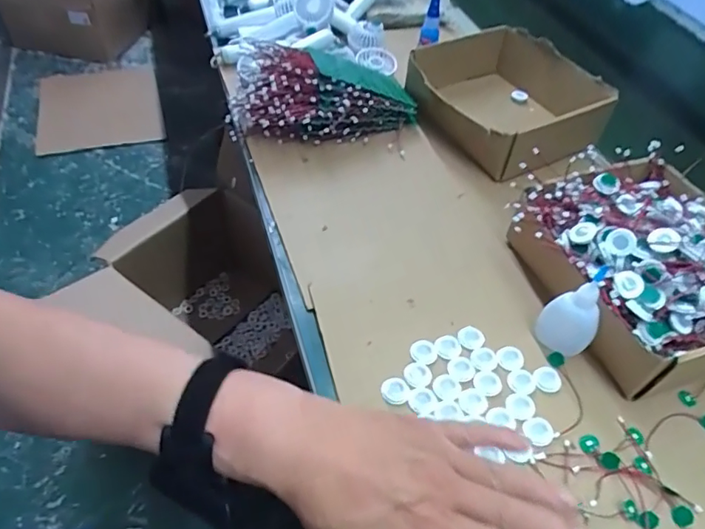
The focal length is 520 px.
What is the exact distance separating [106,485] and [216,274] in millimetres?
547

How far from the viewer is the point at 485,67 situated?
0.768m

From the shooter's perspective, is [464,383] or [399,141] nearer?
[464,383]

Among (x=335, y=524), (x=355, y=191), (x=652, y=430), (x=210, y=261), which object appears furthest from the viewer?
(x=210, y=261)

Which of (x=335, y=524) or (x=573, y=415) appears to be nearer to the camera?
(x=335, y=524)

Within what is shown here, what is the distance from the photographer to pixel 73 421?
327 mm

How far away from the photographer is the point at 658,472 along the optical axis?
15.89 inches

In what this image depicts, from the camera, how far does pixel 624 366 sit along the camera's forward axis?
0.436m

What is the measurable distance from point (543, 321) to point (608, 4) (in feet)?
3.165

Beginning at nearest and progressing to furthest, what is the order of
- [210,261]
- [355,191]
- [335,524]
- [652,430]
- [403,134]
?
[335,524] → [652,430] → [355,191] → [403,134] → [210,261]

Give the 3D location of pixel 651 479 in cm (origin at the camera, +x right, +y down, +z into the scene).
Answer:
(22.9, 16.5, 40.0)

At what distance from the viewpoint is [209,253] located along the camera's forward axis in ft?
4.247

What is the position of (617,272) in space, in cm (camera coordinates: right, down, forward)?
(22.6, 0.7, 44.6)

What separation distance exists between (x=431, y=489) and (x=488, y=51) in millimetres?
641

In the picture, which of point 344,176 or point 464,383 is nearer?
point 464,383

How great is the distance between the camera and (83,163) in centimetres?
167.0

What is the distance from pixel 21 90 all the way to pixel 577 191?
79.14 inches

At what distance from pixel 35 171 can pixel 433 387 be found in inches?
65.87

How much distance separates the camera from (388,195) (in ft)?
2.007

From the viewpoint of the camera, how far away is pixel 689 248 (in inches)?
16.89

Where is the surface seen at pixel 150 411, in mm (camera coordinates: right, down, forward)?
(-125, 91, 323)

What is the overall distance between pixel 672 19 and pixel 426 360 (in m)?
0.942

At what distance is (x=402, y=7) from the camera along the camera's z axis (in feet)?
2.859
